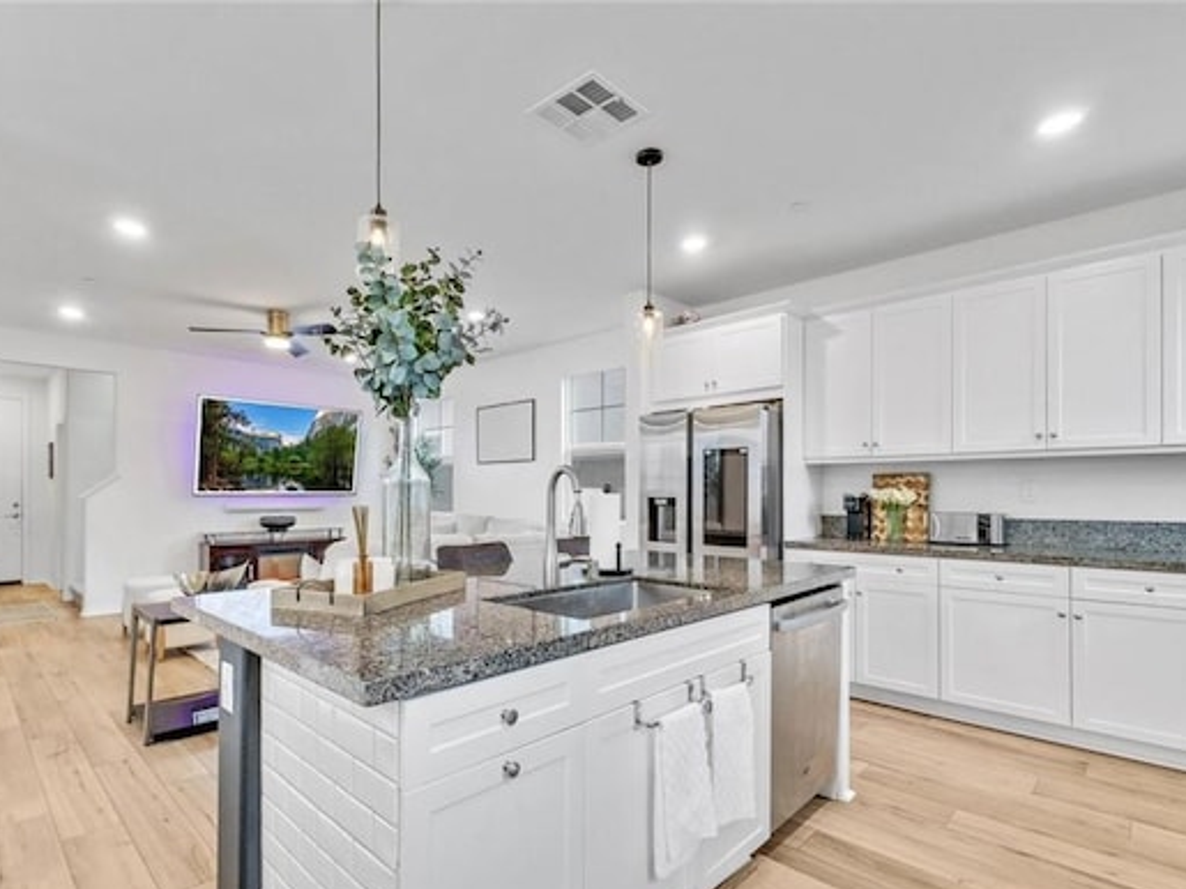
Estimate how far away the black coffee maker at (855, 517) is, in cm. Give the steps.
Edges: (856, 494), (859, 540)
Real size ≈ 28.8 cm
Size in the image = √((859 - 856)² + (540 - 494)²) = 46 px
Focal length ≈ 650 px
Distance = focal length · real size / size in the image = 650 · 28.8 / 46 = 407.0 cm
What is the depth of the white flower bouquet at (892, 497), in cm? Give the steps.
Edges: (868, 495), (917, 497)
Real size ≈ 29.5 cm
Size in the image = √((917 - 868)² + (497 - 495)²) = 49 px
Distance = focal length · real size / size in the image = 650 · 29.5 / 49 = 391.3 cm
